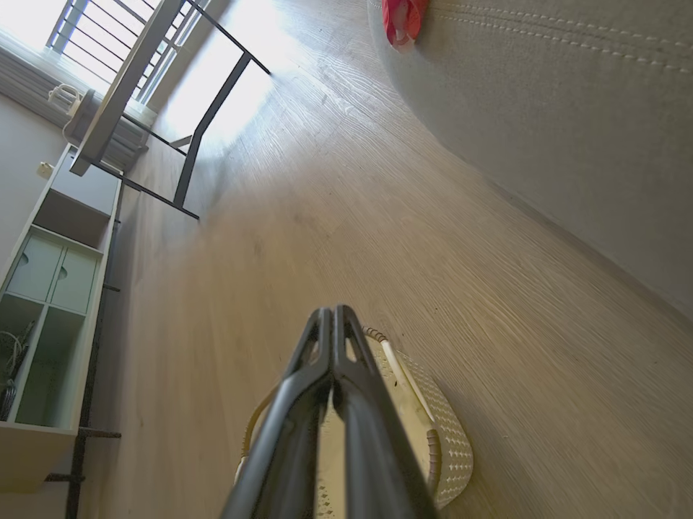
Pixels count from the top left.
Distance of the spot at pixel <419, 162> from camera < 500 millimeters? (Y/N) N
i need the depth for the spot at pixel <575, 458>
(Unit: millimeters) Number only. 391
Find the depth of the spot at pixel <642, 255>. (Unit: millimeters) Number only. 253
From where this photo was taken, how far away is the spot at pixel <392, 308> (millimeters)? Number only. 633
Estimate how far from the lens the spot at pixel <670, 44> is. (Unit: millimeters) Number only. 144
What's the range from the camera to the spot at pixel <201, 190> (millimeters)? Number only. 1586
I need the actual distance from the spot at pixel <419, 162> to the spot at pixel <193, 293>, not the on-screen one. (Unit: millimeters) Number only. 907
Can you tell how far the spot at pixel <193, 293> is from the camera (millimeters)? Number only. 1233
